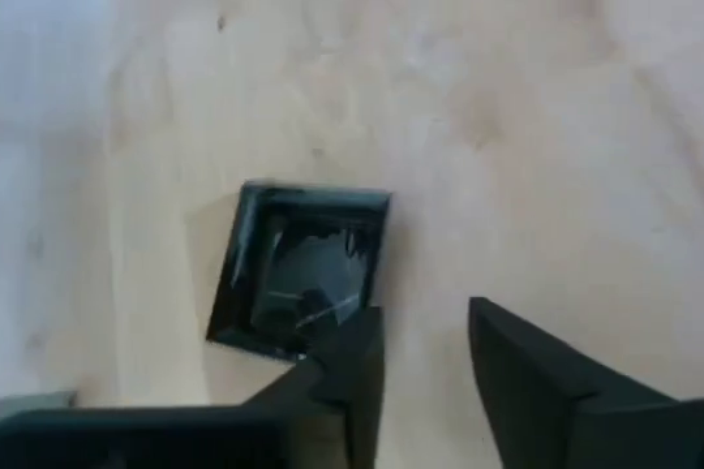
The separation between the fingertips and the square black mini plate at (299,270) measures 6.2 cm.
